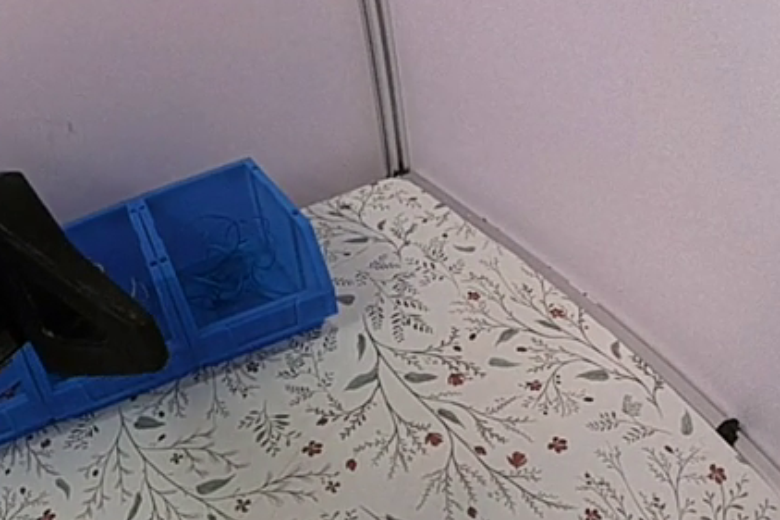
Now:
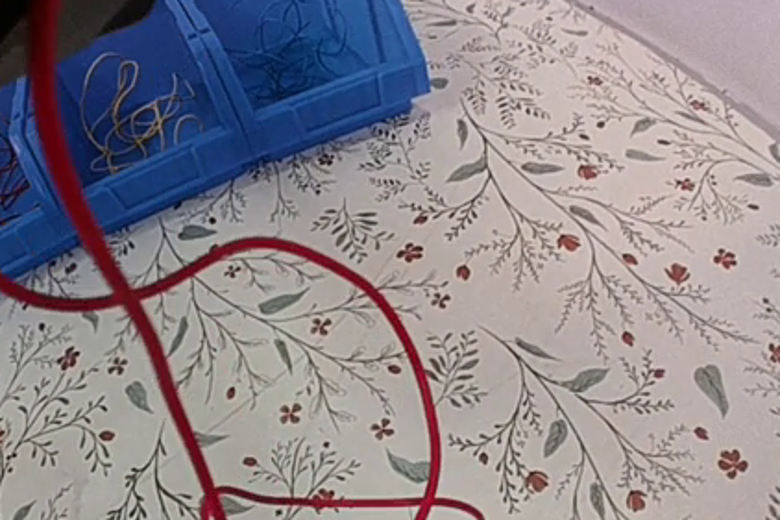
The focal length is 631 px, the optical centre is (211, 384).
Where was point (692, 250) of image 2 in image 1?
[531, 440]
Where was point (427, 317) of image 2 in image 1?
[322, 499]
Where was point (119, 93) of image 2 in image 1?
hidden
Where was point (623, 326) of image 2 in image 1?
[469, 503]
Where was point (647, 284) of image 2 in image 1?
[491, 469]
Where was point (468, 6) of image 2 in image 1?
[379, 223]
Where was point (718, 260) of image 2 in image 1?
[551, 446]
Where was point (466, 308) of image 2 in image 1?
[351, 492]
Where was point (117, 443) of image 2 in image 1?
out of view
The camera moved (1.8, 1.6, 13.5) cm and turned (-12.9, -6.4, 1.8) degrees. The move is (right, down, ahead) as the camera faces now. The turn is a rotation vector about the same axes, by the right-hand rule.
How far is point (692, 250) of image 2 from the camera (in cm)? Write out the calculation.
Match in image 1: (531, 440)
Lens distortion: too large to triangulate
Estimated depth ~ 30.9 cm
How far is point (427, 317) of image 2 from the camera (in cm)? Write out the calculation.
Match in image 1: (322, 499)
Lens distortion: too large to triangulate
Estimated depth ~ 35.8 cm
